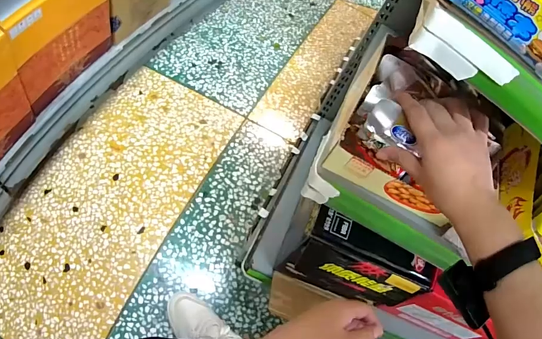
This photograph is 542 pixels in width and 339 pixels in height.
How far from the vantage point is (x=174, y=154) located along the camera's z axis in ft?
3.045

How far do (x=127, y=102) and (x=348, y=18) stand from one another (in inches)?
35.66

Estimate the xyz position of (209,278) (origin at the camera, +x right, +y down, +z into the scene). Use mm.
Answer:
(-143, 249, 813)

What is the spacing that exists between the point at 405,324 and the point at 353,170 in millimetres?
458

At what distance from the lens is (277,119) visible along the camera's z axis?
1058mm

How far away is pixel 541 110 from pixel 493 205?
0.102m

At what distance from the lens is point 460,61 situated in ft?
0.801

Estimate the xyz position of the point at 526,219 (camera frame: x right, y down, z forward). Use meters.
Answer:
(0.329, 0.058, 0.387)

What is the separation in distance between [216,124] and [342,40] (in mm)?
606

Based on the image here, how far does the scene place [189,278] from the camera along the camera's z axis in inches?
31.67

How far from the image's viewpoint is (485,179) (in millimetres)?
312

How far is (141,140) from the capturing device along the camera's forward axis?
92.3cm

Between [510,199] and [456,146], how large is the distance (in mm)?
212

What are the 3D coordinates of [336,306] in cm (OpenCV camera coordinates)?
(6.5, 13.6, 34.3)

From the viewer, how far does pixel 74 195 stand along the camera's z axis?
2.661 ft

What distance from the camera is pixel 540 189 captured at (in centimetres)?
38.3

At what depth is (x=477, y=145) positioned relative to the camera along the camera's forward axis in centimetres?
32.6
